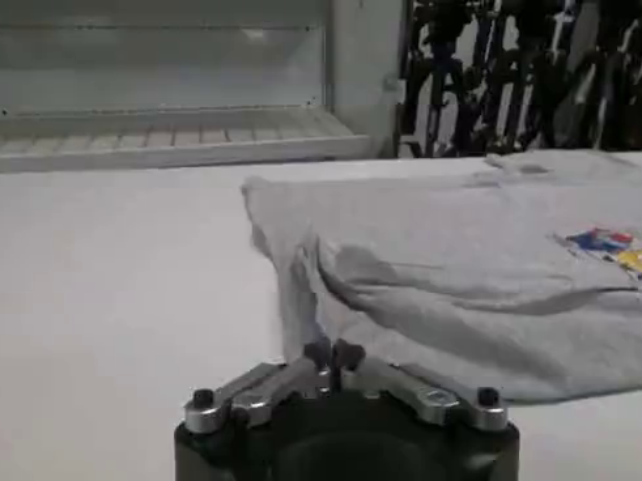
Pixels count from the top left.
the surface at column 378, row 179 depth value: 51.9 cm
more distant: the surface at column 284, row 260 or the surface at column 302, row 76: the surface at column 302, row 76
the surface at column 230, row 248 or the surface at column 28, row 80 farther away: the surface at column 28, row 80
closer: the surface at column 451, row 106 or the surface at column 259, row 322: the surface at column 259, row 322
